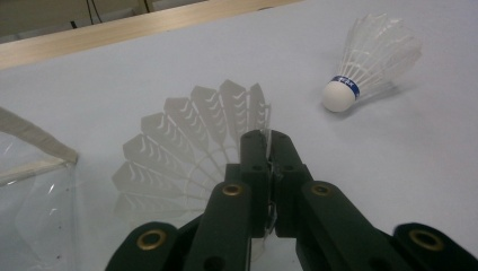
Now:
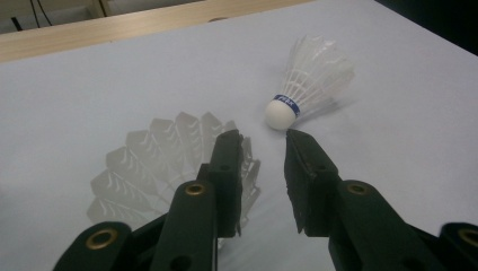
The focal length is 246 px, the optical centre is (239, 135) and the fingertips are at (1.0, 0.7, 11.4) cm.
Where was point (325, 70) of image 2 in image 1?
[389, 49]
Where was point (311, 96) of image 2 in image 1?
[373, 77]
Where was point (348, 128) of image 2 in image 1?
[410, 112]
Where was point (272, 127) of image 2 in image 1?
[329, 109]
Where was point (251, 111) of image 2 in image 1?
[306, 94]
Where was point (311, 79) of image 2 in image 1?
[373, 59]
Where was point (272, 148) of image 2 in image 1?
[328, 130]
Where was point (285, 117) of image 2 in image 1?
[344, 99]
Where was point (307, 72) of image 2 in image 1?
[368, 52]
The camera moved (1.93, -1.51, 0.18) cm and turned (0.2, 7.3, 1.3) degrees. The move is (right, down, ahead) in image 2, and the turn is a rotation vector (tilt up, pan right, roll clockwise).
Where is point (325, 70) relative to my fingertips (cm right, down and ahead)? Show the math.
In image 1: (389, 49)
Lens distortion: small
With the camera's turn undone = (389, 49) rotated by (-0.2, -7.3, -1.3) degrees = (347, 53)
Parallax in x = 347 − 325 = 22 px
Pixels from centre = 347 − 239 = 108 px
Depth = (focal length × move right − pixels from centre × move ahead) ÷ parallax = (246 × 1.93 − 108 × 0.18) ÷ 22 = (474.78 − 19.44) ÷ 22 = 455.34 ÷ 22 = 20.7 cm
Right of the camera = (x − centre x) × depth ÷ focal length = (325 − 239) × 20.7 ÷ 246 = 7.2 cm
Down from the camera = (y − centre y) × depth ÷ focal length = (70 − 135) × 20.7 ÷ 246 = -5.5 cm
Offset = (right, down, depth) − fingertips = (7.2, -5.5, 20.7) − (1.0, 0.7, 11.4) = (6.2, -6.2, 9.3) cm
Between the fingers? no
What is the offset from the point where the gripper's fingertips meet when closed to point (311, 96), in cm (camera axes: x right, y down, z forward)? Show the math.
In image 1: (373, 77)
Lens distortion: small
With the camera's turn undone = (373, 77) rotated by (-0.2, -7.3, -1.3) degrees = (333, 79)
Parallax in x = 333 − 311 = 22 px
Pixels from centre = 333 − 239 = 94 px
Depth = (focal length × move right − pixels from centre × move ahead) ÷ parallax = (246 × 1.93 − 94 × 0.18) ÷ 22 = (474.78 − 16.92) ÷ 22 = 457.86 ÷ 22 = 20.8 cm
Right of the camera = (x − centre x) × depth ÷ focal length = (311 − 239) × 20.8 ÷ 246 = 6.1 cm
Down from the camera = (y − centre y) × depth ÷ focal length = (96 − 135) × 20.8 ÷ 246 = -3.3 cm
Offset = (right, down, depth) − fingertips = (6.1, -3.3, 20.8) − (1.0, 0.7, 11.4) = (5.1, -4.0, 9.4) cm
Between the fingers? no
